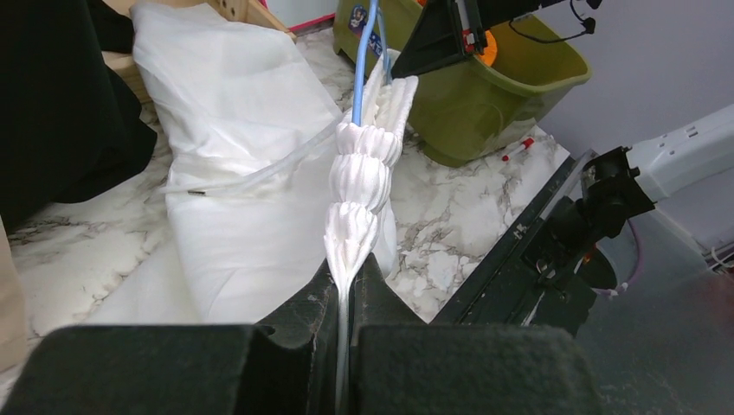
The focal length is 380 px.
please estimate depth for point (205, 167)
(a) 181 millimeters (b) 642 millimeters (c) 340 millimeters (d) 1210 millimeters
c
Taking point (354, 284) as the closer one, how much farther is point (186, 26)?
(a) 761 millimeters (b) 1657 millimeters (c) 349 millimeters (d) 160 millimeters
c
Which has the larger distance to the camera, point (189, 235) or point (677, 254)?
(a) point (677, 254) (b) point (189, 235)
a
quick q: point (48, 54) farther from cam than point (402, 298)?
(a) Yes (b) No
b
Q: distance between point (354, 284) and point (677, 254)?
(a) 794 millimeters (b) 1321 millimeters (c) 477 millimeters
a
